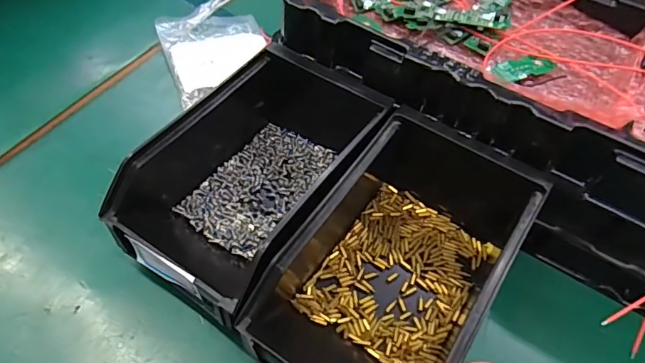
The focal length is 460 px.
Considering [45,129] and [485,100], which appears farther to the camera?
[45,129]

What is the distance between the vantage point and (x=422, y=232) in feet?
1.082

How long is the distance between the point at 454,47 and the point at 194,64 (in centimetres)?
22.6

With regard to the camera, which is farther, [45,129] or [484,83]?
[45,129]

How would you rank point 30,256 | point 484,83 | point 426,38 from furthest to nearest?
1. point 426,38
2. point 30,256
3. point 484,83

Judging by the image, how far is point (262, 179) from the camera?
346 millimetres

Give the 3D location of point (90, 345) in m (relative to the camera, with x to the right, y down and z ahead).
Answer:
(-0.138, 0.098, 0.272)

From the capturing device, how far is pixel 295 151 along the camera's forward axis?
1.194ft

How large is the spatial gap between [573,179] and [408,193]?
0.359 ft

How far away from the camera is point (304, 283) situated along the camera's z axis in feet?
0.963

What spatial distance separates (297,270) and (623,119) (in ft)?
0.688

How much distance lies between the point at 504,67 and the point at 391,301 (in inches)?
7.25

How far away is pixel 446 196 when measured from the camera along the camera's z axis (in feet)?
1.125

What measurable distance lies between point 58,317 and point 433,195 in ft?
0.866

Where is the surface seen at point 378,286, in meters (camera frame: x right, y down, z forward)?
(0.037, 0.070, 0.303)

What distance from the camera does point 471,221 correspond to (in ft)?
1.109

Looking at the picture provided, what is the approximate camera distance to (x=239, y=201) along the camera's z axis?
1.084 feet

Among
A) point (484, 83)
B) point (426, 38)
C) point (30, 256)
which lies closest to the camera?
point (484, 83)

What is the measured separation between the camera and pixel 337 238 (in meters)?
0.318

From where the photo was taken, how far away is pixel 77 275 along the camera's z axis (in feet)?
0.977

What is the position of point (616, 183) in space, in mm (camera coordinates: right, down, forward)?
(170, 1, 265)

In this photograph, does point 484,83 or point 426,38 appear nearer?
point 484,83

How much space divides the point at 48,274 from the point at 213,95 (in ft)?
0.517
